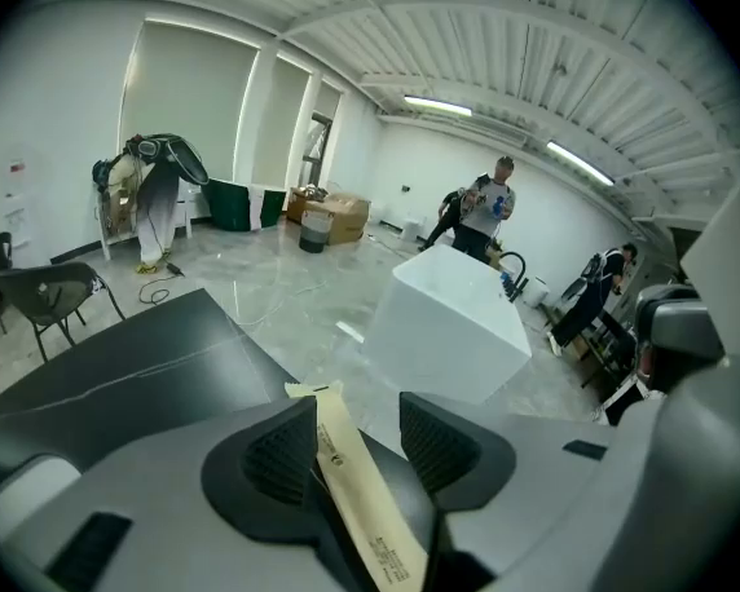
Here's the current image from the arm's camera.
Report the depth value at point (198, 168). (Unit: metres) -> About 1.03 metres.
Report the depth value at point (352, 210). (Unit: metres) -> About 2.61 metres.
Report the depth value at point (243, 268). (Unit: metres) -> About 1.55 metres.
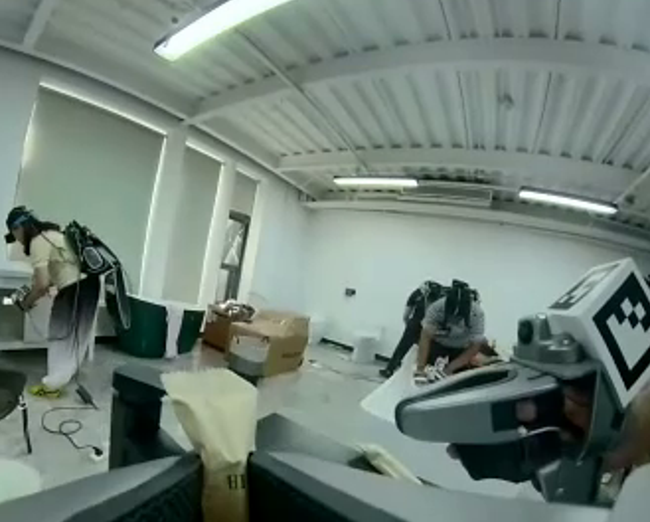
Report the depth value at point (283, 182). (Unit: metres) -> About 5.24 metres.
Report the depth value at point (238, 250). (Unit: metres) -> About 4.79 metres.
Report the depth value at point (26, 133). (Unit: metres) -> About 1.72 metres.
